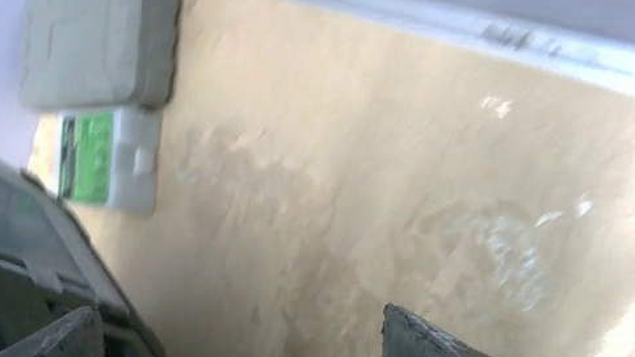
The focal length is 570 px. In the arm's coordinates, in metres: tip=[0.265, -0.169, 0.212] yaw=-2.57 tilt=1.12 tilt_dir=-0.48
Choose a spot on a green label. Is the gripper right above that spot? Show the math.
Green label: at (92, 158)
Going straight down, the gripper lands at: (521, 299)
Error right in the picture: about -0.336 m
Error up in the picture: about 0.113 m
Picture right, in the arm's axes = (cos(yaw), sin(yaw)) = (cos(-2.57), sin(-2.57)) = (-0.841, -0.541)
Picture up, in the arm's axes = (-sin(yaw), cos(yaw)) = (0.541, -0.841)
Move = error right * picture right + error up * picture up = -0.336 * (-0.841, -0.541) + 0.113 * (0.541, -0.841) = (0.344, 0.087) m
New position = tip + move = (0.265, -0.169) + (0.344, 0.087) = (0.609, -0.082) m
Length of the move = sqrt(0.344^2 + 0.087^2) = 0.355 m
Lined up (within 0.02 m)? 0.355 >= 0.02, so no
